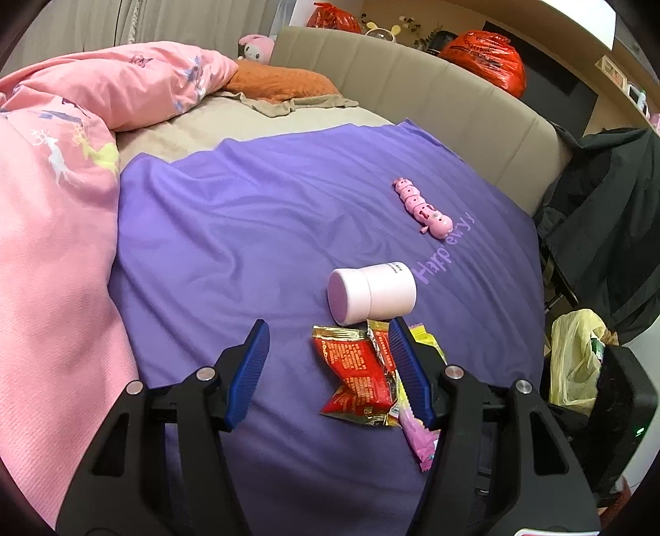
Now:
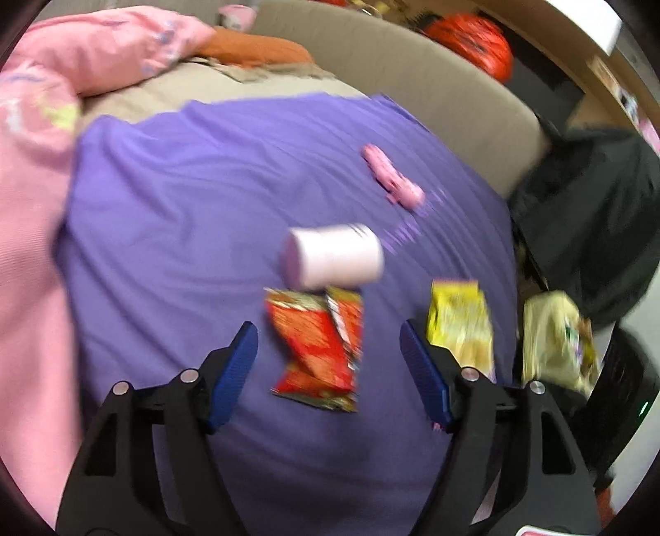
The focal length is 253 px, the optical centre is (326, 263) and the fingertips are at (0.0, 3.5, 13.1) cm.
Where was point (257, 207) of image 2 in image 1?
[299, 247]
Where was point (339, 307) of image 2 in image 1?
[378, 336]
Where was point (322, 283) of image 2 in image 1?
[364, 317]
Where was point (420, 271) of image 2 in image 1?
[452, 298]
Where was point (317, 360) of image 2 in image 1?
[358, 382]
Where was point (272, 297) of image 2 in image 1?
[320, 333]
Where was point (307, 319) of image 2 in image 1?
[349, 348]
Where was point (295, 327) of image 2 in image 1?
[339, 356]
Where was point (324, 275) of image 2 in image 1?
[366, 310]
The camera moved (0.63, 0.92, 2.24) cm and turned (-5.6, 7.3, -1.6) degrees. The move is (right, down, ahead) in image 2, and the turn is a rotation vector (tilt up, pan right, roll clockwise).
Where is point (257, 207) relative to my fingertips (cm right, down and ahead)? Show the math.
Same point in image 1: (299, 247)
Lens distortion: too large to triangulate
Depth by eye ≈ 23.3 cm
Right of the camera ≈ -6.7 cm
Down from the camera ≈ -5.4 cm
From the fingertips = (right, down, depth) - fingertips = (-6.7, -5.4, 23.3) - (0.0, 3.5, 13.1) = (-6.7, -8.9, 10.2) cm
Between the fingers? no
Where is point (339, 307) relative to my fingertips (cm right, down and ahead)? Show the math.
Same point in image 1: (378, 336)
Lens distortion: small
Without the rotation = (378, 336) rotated by (5.6, -7.3, 1.6) degrees = (343, 310)
Parallax in x = 343 - 339 = 4 px, too small to triangulate
Depth by eye ≈ 16.9 cm
Right of the camera = (x - centre x) * depth / focal length = (339 - 326) * 16.9 / 253 = 0.9 cm
Down from the camera = (y - centre y) * depth / focal length = (307 - 263) * 16.9 / 253 = 2.9 cm
From the fingertips = (right, down, depth) - fingertips = (0.9, 2.9, 16.9) - (0.0, 3.5, 13.1) = (0.9, -0.6, 3.8) cm
Between the fingers? no
